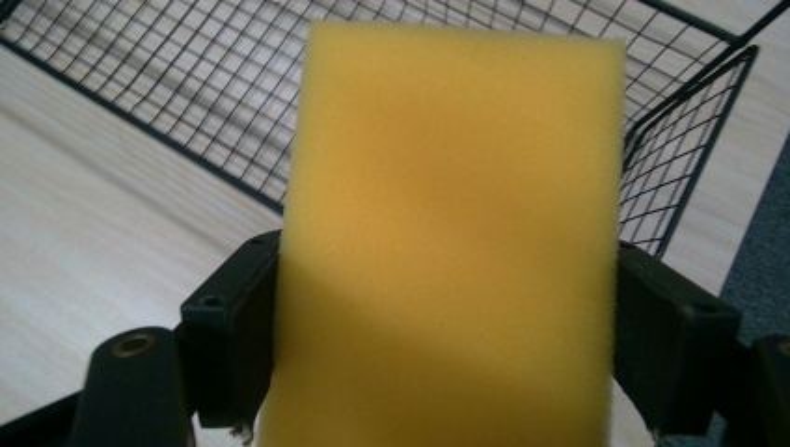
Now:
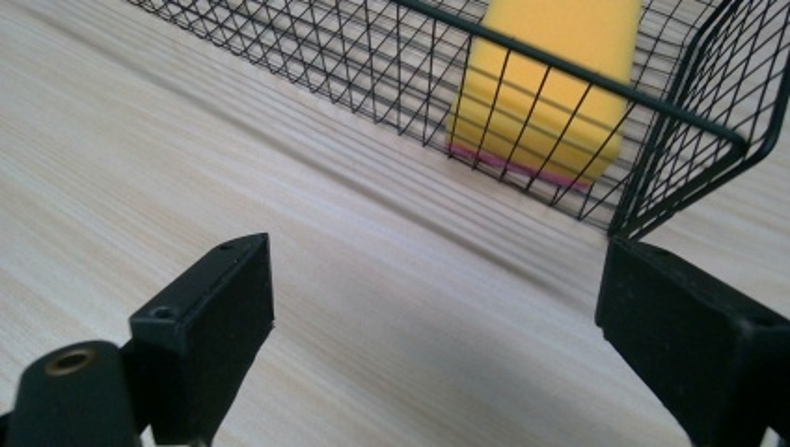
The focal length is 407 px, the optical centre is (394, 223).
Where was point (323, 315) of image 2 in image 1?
hidden
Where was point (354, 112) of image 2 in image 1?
hidden
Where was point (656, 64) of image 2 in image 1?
hidden
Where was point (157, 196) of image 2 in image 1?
[120, 304]
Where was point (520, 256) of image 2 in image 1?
hidden
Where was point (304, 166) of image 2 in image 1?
hidden
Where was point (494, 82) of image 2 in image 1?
hidden
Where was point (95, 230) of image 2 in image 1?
[70, 337]
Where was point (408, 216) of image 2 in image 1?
hidden
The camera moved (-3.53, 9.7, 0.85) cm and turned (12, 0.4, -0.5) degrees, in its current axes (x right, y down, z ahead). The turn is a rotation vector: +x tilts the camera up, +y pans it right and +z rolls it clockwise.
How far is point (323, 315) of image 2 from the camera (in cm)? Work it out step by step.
Same point in image 1: hidden, so can't triangulate
Depth by eye ≈ 16.5 cm
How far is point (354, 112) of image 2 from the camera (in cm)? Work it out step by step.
Same point in image 1: hidden, so can't triangulate
Depth by eye ≈ 20.6 cm
